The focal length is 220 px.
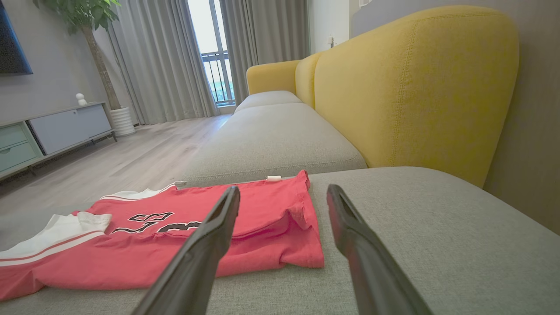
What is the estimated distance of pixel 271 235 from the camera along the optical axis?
25.6cm

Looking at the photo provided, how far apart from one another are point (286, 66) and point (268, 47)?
3.105 feet

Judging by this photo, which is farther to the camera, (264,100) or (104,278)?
(264,100)

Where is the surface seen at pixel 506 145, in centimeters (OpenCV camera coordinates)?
(56.7, -7.5, 51.8)

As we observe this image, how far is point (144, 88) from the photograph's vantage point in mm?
3340

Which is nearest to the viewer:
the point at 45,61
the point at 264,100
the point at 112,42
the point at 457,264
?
the point at 457,264

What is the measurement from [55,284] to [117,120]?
3.278m

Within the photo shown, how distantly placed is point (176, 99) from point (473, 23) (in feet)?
12.405

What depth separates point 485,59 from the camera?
0.445m

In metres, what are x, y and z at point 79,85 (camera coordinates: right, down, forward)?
(-2.466, -1.100, 2.542)

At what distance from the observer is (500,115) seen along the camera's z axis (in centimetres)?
49.5

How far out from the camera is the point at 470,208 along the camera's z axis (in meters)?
0.303

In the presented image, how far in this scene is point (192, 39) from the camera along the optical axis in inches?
122.86

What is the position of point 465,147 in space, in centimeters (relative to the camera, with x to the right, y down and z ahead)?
(46.5, -6.9, 53.0)

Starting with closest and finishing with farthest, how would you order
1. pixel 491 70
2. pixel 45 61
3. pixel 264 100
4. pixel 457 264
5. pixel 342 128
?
pixel 457 264
pixel 491 70
pixel 342 128
pixel 264 100
pixel 45 61

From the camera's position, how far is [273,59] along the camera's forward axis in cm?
325.3

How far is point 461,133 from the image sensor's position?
1.683ft

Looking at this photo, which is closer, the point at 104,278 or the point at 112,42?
the point at 104,278

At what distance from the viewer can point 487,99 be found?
0.478 metres

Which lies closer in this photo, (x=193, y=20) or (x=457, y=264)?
(x=457, y=264)

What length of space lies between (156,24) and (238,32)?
1180 millimetres

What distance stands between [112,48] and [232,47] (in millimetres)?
1766

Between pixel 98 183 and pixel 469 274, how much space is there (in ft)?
6.440
